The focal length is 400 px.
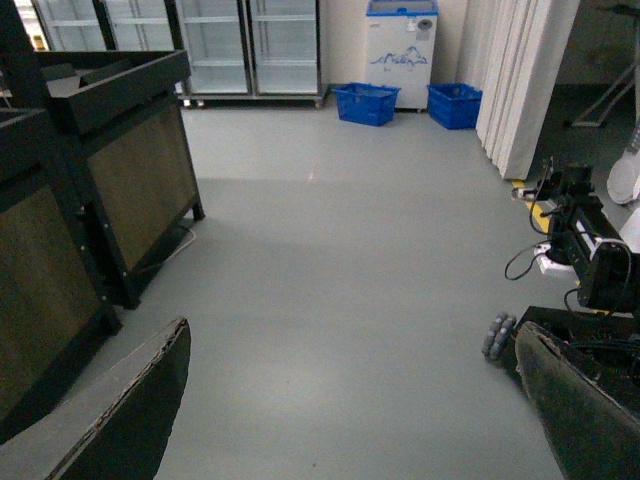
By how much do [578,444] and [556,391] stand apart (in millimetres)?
10

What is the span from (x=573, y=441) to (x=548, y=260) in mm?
1080

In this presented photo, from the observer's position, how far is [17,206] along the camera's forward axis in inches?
34.73

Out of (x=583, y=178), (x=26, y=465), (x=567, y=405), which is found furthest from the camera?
(x=583, y=178)

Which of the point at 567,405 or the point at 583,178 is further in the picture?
the point at 583,178

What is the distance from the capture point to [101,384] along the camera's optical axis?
2.89 inches

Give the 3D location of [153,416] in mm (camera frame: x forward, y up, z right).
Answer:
(81, -35, -34)

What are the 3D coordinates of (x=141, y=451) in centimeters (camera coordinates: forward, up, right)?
(7.8, -4.1, -3.5)

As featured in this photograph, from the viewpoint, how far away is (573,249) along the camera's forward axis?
2.768ft

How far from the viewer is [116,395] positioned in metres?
0.071

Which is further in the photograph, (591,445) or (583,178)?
(583,178)

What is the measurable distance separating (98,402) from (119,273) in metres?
1.276

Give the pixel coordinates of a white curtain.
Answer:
[521, 80]

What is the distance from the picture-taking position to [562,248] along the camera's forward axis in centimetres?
92.4

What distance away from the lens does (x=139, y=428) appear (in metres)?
0.077

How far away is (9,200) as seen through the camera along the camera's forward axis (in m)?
0.863

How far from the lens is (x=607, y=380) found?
2.99 inches
